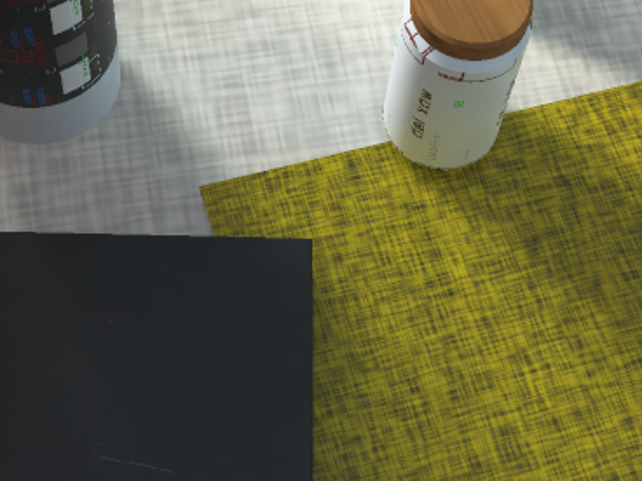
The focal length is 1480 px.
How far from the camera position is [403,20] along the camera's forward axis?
2.437 feet

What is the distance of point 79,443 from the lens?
71.6 cm

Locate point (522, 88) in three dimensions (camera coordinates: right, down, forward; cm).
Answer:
(11.7, -8.9, 85.7)

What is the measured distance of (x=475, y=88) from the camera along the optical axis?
745 millimetres

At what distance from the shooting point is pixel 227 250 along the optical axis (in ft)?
2.510

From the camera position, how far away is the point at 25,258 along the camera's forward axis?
756 millimetres

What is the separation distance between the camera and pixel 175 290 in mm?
754

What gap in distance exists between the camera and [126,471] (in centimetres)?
71.1

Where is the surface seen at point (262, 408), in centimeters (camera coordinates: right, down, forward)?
(-2.9, 8.2, 72.9)

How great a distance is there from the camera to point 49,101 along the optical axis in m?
0.782

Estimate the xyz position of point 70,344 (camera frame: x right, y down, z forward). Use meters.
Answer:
(-0.124, 0.051, 0.737)

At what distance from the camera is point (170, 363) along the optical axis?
736 mm
